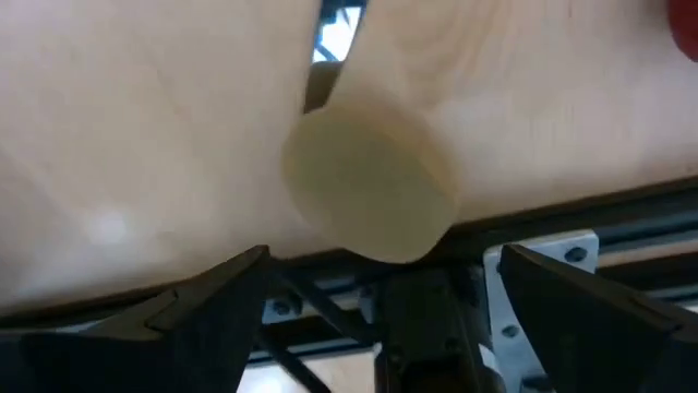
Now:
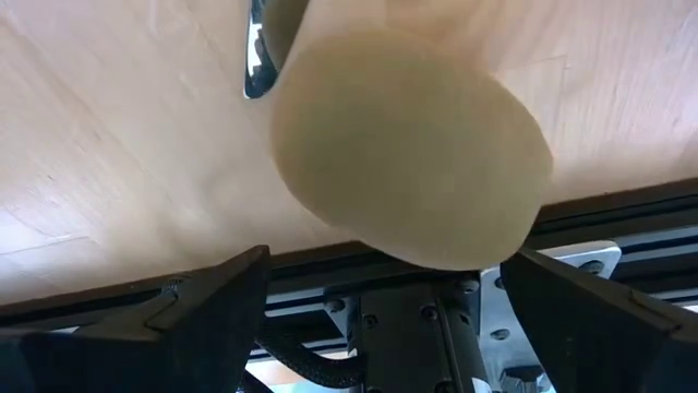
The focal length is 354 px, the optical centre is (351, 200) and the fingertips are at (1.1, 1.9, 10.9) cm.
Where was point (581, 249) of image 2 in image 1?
[564, 236]
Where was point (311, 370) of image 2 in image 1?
[344, 326]
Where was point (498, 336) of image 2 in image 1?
[509, 334]
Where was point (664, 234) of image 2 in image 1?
[641, 223]
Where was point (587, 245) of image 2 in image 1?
[569, 233]
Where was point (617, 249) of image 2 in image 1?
[595, 236]
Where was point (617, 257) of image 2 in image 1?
[597, 244]
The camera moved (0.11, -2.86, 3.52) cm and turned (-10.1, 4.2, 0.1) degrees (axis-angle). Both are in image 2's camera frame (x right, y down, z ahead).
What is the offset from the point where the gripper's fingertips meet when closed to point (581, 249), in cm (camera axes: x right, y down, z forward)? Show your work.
In image 1: (564, 236)
Lens distortion: small
Corrected for the turn = (564, 236) rotated by (10.1, -4.2, -0.1) degrees = (530, 173)
Disparity in y = 173 − 249 = -76 px
Pixels from centre = 173 − 200 = -27 px
Depth = (focal length × move down − pixels from centre × move ahead) ÷ disparity = (354 × (-2.86) − (-27) × 3.52) ÷ (-76) = (-1012.44 − (-95.04)) ÷ (-76) = -917.4 ÷ (-76) = 12.1 cm
Right of the camera = (x − centre x) × depth ÷ focal length = (581 − 351) × 12.1 ÷ 354 = 7.9 cm
Down from the camera = (y − centre y) × depth ÷ focal length = (249 − 200) × 12.1 ÷ 354 = 1.7 cm
From the fingertips = (right, down, depth) − fingertips = (7.9, 1.7, 12.1) − (1.1, 1.9, 10.9) = (6.8, -0.2, 1.2) cm
Between the fingers? no
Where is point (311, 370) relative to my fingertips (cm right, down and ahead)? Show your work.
In image 1: (344, 326)
Lens distortion: small
Corrected for the turn = (344, 326) rotated by (10.1, -4.2, -0.1) degrees = (319, 260)
Disparity in y = 260 − 370 = -110 px
Pixels from centre = 260 − 200 = 60 px
Depth = (focal length × move down − pixels from centre × move ahead) ÷ disparity = (354 × (-2.86) − 60 × 3.52) ÷ (-110) = (-1012.44 − 211.2) ÷ (-110) = -1223.64 ÷ (-110) = 11.1 cm
Right of the camera = (x − centre x) × depth ÷ focal length = (311 − 351) × 11.1 ÷ 354 = -1.3 cm
Down from the camera = (y − centre y) × depth ÷ focal length = (370 − 200) × 11.1 ÷ 354 = 5.3 cm
From the fingertips = (right, down, depth) − fingertips = (-1.3, 5.3, 11.1) − (1.1, 1.9, 10.9) = (-2.4, 3.4, 0.2) cm
Between the fingers? no
